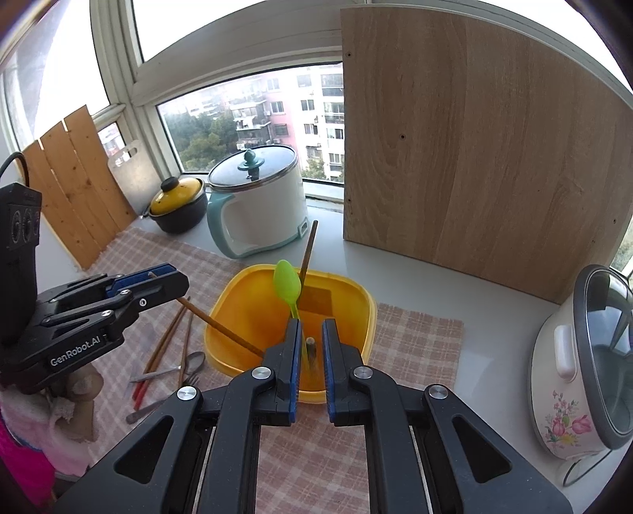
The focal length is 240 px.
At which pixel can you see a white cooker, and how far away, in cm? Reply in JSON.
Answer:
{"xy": [257, 206], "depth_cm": 38.0}

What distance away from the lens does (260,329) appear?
0.288 metres

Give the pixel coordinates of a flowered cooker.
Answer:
(573, 375)

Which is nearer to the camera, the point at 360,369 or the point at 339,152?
the point at 360,369

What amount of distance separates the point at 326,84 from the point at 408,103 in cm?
20.7

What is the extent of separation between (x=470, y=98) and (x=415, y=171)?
141mm

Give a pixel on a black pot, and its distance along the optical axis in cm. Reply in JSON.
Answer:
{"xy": [178, 206], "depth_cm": 48.9}

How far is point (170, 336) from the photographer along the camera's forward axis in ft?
1.147

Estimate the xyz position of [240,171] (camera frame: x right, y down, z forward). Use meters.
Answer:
(-0.124, -0.158, 0.388)

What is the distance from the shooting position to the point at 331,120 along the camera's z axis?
443 millimetres

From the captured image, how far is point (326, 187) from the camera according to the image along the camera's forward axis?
55.3 centimetres

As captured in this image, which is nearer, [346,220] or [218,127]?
[346,220]

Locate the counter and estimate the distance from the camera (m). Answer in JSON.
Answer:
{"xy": [395, 269], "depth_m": 0.398}

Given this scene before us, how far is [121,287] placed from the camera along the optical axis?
13.9 centimetres

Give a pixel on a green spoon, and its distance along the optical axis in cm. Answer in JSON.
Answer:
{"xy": [287, 285], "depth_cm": 22.3}

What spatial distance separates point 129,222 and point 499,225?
96.0 centimetres

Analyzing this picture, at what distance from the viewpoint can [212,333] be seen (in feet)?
0.679

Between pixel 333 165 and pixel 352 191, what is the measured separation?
174 millimetres

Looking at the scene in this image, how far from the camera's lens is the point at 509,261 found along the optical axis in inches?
12.21

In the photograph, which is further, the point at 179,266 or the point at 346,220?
the point at 179,266

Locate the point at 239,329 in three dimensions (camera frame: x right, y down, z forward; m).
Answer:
(-0.080, 0.072, 0.250)

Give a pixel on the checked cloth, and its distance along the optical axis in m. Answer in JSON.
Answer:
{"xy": [415, 328], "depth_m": 0.318}

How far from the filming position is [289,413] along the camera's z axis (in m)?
0.065
